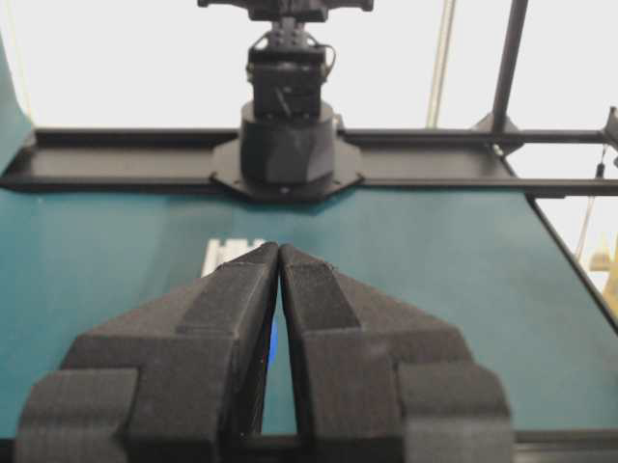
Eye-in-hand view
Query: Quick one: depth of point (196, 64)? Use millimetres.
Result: Approx. 1197 mm.
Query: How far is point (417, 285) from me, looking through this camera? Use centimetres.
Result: Approx. 59.5 cm.
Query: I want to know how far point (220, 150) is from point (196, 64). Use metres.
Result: Approx. 0.429 m.
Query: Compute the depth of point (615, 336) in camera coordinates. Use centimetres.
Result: Approx. 53.2 cm.
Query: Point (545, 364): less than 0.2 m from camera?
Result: No.
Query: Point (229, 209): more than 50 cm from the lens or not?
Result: Yes.
